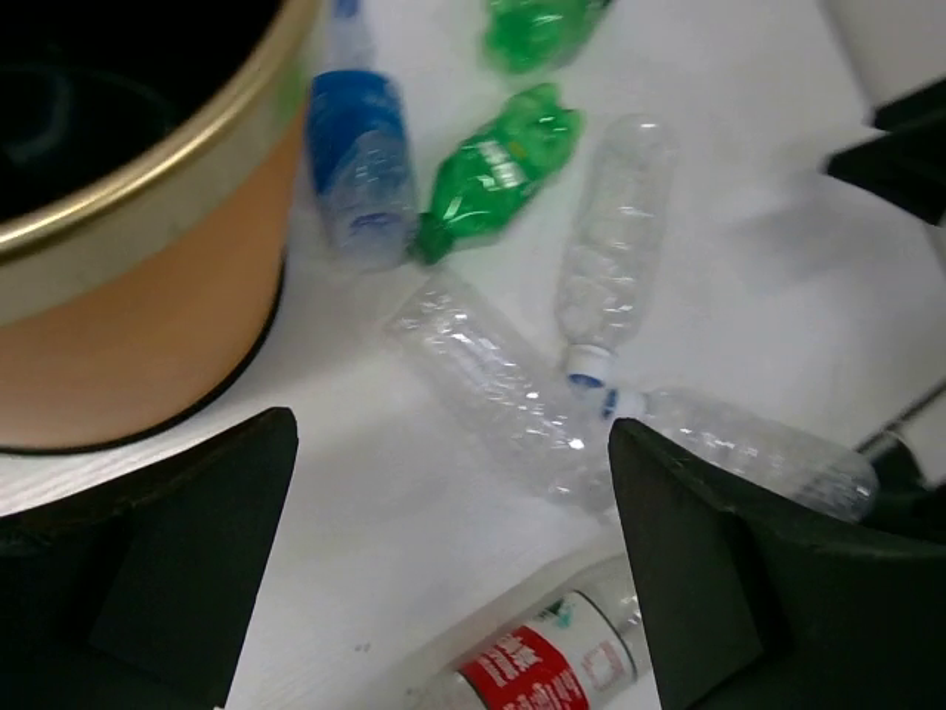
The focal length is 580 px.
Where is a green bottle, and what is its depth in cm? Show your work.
Pixel: (500, 166)
Edges: (460, 145), (521, 206)
Apparent size = sqrt((521 - 460)^2 + (206 - 145)^2) = 86 px
True size ≈ 5.6 cm
Distance = focal length * true size / apparent size = 580 * 5.6 / 86 = 37.8 cm
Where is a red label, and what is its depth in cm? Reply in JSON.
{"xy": [523, 673], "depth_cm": 32.3}
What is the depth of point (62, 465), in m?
0.305
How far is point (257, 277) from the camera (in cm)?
23.8
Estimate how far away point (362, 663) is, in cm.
34.2
